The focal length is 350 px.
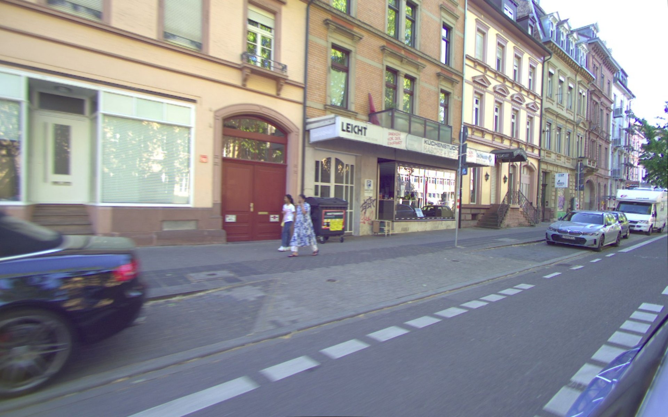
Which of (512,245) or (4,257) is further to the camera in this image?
(512,245)

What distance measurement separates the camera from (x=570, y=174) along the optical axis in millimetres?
26546

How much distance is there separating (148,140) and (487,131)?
18.1m

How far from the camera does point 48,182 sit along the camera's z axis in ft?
27.5

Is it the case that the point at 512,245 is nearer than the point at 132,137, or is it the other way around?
the point at 132,137

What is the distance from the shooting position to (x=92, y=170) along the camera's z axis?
888cm

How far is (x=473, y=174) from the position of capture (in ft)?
63.8

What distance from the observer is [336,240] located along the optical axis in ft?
38.2

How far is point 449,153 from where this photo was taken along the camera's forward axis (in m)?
14.4

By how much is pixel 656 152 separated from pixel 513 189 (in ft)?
98.9

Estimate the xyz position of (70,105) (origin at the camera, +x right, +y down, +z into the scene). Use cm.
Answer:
(-647, -239, 862)

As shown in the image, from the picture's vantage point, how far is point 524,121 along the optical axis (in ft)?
76.9

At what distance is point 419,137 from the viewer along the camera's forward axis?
13075 mm

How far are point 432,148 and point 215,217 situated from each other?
28.5 ft

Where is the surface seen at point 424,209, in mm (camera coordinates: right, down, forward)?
(5310, 266, 19211)

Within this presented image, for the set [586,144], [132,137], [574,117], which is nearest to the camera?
[132,137]

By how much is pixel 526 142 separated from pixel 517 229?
871cm

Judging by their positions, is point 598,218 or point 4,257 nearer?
point 4,257

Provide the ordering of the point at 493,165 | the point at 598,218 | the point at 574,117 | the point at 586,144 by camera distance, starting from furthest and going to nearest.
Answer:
the point at 586,144
the point at 574,117
the point at 493,165
the point at 598,218

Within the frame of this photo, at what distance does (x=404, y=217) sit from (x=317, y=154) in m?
5.25

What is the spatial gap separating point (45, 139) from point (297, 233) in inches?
253

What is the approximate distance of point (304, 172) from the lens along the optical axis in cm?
1180

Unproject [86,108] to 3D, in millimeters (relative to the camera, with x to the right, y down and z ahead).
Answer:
(-6201, -2353, 8829)
